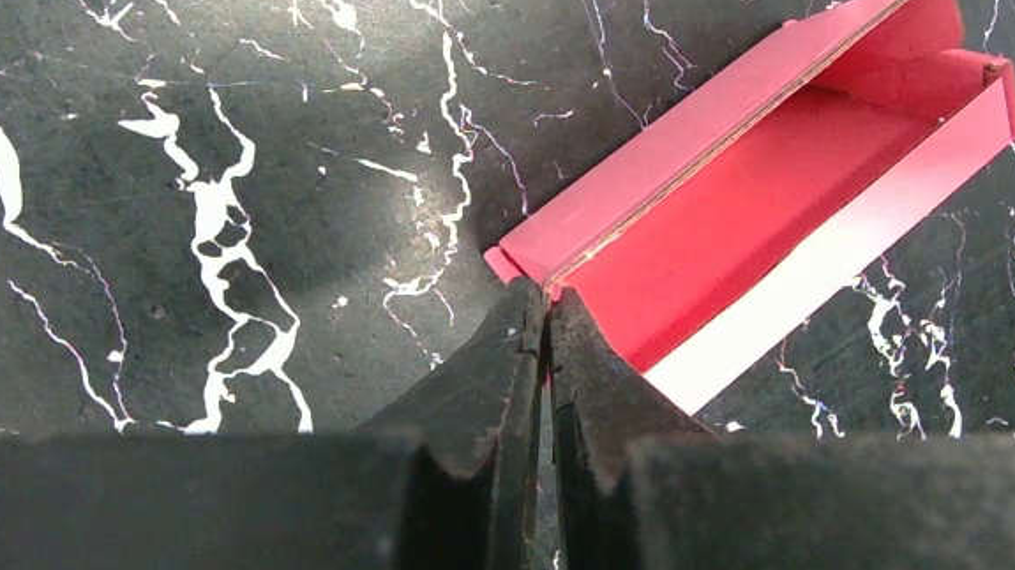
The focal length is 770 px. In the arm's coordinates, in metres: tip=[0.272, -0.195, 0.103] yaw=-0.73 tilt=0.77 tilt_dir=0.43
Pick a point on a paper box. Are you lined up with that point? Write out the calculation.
Paper box: pixel (738, 210)
Going straight down, the gripper lands at: (444, 207)
Offset right in the picture ≈ 0.068 m
Offset up in the picture ≈ 0.005 m
Picture right, in the arm's axes = (cos(yaw), sin(yaw)) = (cos(-0.73), sin(-0.73)) = (0.745, -0.667)
Picture up, in the arm's axes = (-sin(yaw), cos(yaw)) = (0.667, 0.745)
Move = offset right × picture right + offset up × picture up = 0.068 × (0.745, -0.667) + 0.005 × (0.667, 0.745) = (0.054, -0.042) m
Target = tip + move = (0.272, -0.195) + (0.054, -0.042) = (0.326, -0.237) m
Distance to move = √(0.054² + (-0.042)²) = 0.068 m
Lined up (within 0.02 m)? 0.068 ≥ 0.02, so no
